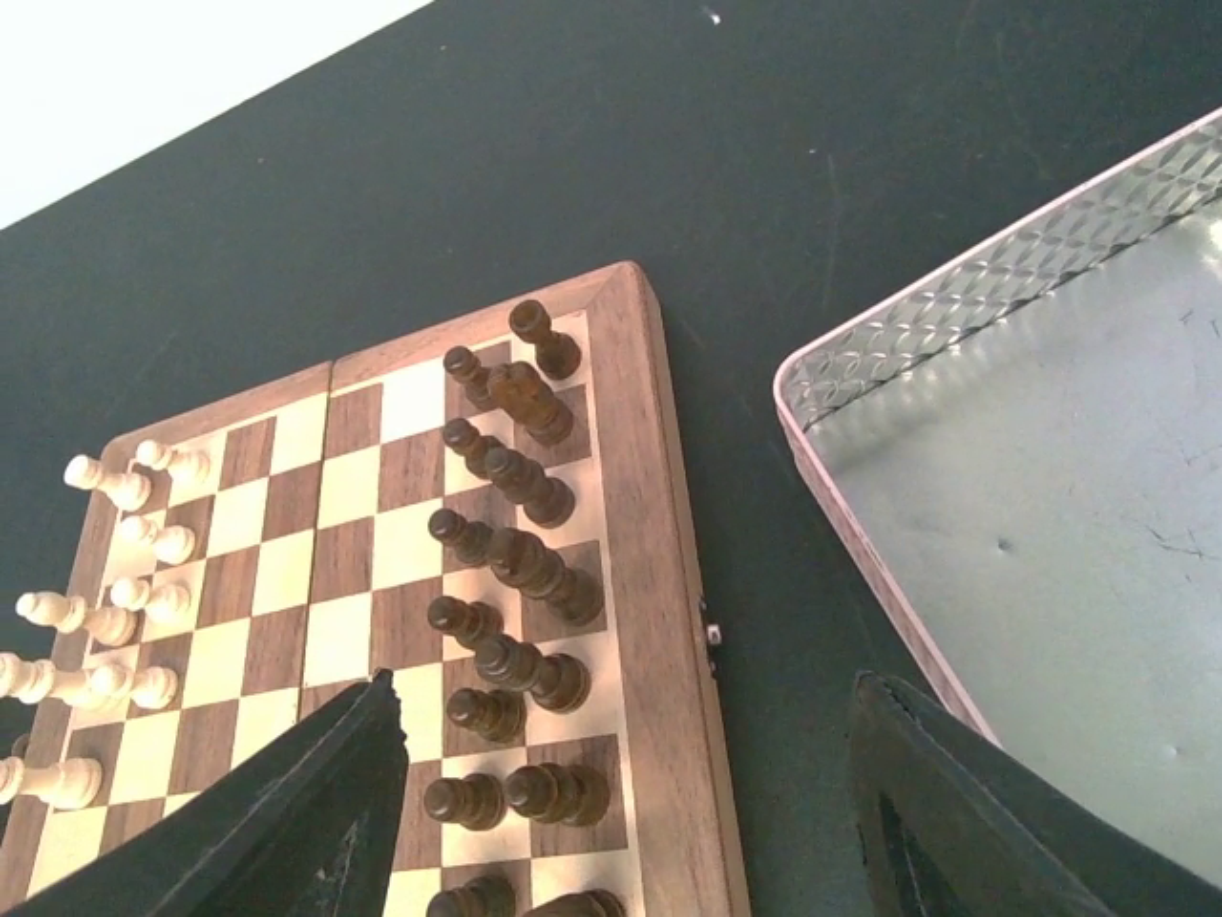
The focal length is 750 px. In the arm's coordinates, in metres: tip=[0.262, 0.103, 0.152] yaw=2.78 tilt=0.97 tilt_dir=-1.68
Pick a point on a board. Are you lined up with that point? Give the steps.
Board: pixel (316, 568)
Going straight down, the gripper lands at: (795, 786)
Error right in the image ~ -0.169 m
Error up in the image ~ 0.078 m
Image right, in the arm's axes = (cos(yaw), sin(yaw)) = (cos(2.78), sin(2.78)) = (-0.935, 0.354)
Image up, in the arm's axes = (-sin(yaw), cos(yaw)) = (-0.354, -0.935)
Move = error right * image right + error up * image up = -0.169 * (-0.935, 0.354) + 0.078 * (-0.354, -0.935) = (0.130, -0.133) m
New position = tip + move = (0.262, 0.103) + (0.130, -0.133) = (0.392, -0.030) m
Distance to move = sqrt(0.130**2 + (-0.133)**2) = 0.186 m
Lined up (within 0.02 m)? 0.186 >= 0.02, so no
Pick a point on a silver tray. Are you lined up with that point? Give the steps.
Silver tray: pixel (1003, 434)
Going straight down, the gripper lands at: (795, 786)
Error right in the image ~ 0.076 m
Error up in the image ~ 0.099 m
Image right, in the arm's axes = (cos(yaw), sin(yaw)) = (cos(2.78), sin(2.78)) = (-0.935, 0.354)
Image up, in the arm's axes = (-sin(yaw), cos(yaw)) = (-0.354, -0.935)
Move = error right * image right + error up * image up = 0.076 * (-0.935, 0.354) + 0.099 * (-0.354, -0.935) = (-0.106, -0.066) m
New position = tip + move = (0.262, 0.103) + (-0.106, -0.066) = (0.156, 0.037) m
Distance to move = sqrt((-0.106)**2 + (-0.066)**2) = 0.125 m
Lined up (within 0.02 m)? 0.125 >= 0.02, so no
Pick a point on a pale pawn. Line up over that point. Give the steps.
Pale pawn: pixel (128, 488)
Going straight down, the gripper lands at: (795, 786)
Error right in the image ~ -0.277 m
Error up in the image ~ 0.126 m
Image right, in the arm's axes = (cos(yaw), sin(yaw)) = (cos(2.78), sin(2.78)) = (-0.935, 0.354)
Image up, in the arm's axes = (-sin(yaw), cos(yaw)) = (-0.354, -0.935)
Move = error right * image right + error up * image up = -0.277 * (-0.935, 0.354) + 0.126 * (-0.354, -0.935) = (0.214, -0.216) m
New position = tip + move = (0.262, 0.103) + (0.214, -0.216) = (0.476, -0.113) m
Distance to move = sqrt(0.214**2 + (-0.216)**2) = 0.304 m
Lined up before the move (within 0.02 m)? 0.304 >= 0.02, so no
